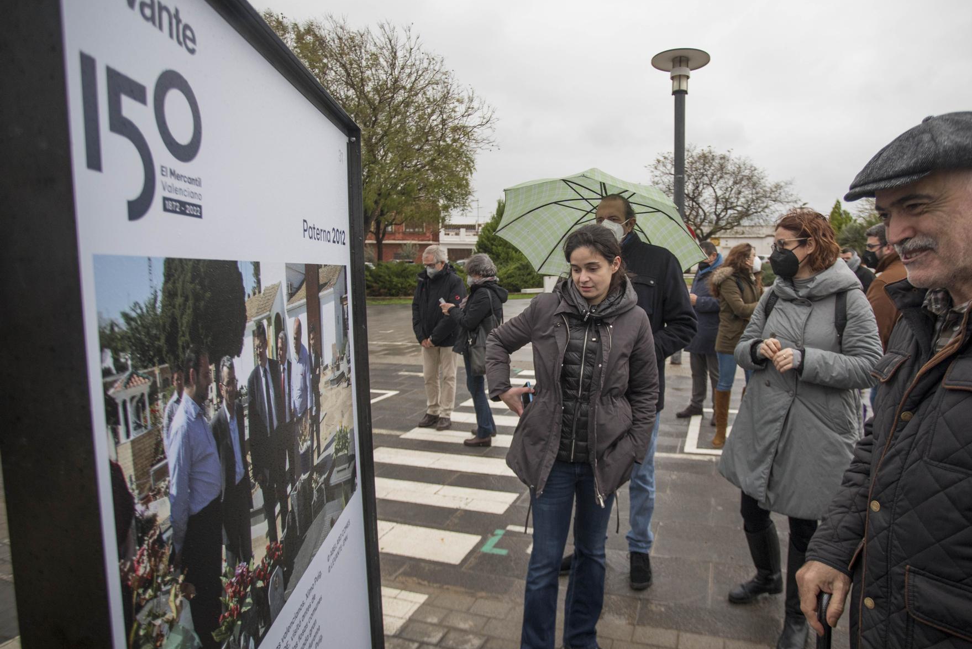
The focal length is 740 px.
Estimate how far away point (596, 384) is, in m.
2.39
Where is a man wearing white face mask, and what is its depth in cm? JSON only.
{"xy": [666, 341], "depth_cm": 300.3}
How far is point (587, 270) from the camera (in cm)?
245.3
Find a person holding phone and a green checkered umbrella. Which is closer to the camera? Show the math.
Person holding phone: pixel (797, 407), depth ~ 260.9 cm
Green checkered umbrella: pixel (577, 206), depth ~ 373.4 cm
Comparison: 260.9 < 373.4
Answer: person holding phone
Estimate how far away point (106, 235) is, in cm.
101.1
